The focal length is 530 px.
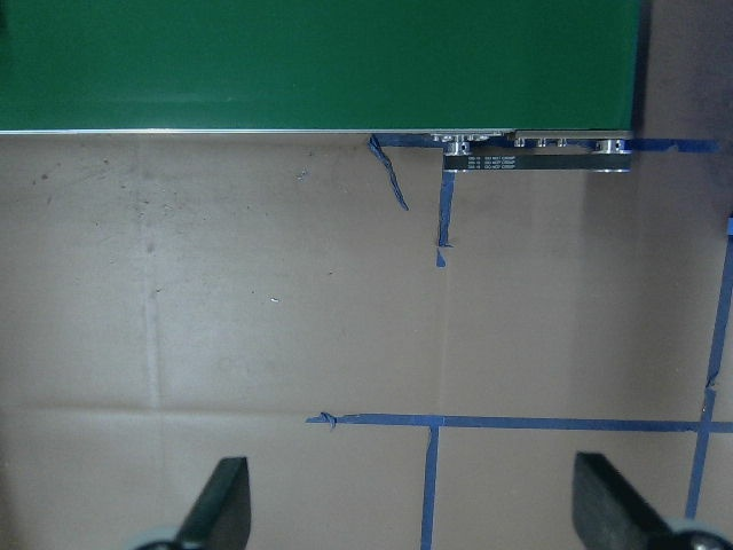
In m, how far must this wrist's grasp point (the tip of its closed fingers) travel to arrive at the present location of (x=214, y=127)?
0.28

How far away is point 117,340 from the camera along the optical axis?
0.46 m

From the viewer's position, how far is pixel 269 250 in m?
0.45

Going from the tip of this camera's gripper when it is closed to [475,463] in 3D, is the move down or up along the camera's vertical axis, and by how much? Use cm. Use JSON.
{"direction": "down", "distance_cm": 11.2}

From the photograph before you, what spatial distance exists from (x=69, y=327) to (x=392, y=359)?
28.2 centimetres

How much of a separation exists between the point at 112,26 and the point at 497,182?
0.982ft

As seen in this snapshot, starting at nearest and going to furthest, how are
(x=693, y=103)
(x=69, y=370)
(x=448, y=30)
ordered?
(x=448, y=30)
(x=693, y=103)
(x=69, y=370)

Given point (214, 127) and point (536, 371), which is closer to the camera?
point (214, 127)

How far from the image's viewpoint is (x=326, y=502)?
0.49 m

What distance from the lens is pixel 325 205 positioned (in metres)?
0.44

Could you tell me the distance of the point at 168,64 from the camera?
354 mm

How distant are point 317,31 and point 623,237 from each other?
0.29 m

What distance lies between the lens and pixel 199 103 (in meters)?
0.36

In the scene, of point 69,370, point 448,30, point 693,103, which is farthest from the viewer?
point 69,370

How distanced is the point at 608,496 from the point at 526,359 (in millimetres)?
348

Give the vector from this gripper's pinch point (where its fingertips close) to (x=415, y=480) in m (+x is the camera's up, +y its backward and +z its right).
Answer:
(-0.129, -0.324, 0.030)

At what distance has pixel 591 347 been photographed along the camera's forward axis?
1.501 ft

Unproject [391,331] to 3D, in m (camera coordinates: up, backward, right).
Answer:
(-0.049, -0.458, 0.019)

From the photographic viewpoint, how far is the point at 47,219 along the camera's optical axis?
1.460 feet

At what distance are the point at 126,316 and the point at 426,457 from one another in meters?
0.29

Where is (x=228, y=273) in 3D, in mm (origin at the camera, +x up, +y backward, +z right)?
(2, -451, -119)

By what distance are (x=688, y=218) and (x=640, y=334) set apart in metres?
0.10

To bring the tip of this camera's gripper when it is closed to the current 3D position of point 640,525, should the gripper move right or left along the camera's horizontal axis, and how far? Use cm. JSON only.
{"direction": "right", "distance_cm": 4.5}

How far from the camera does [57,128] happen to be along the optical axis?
36.1cm

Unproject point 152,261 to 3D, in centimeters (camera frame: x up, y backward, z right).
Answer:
(1.1, -45.0, -18.2)

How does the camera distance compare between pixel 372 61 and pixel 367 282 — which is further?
pixel 367 282

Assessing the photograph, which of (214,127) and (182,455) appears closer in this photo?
(214,127)
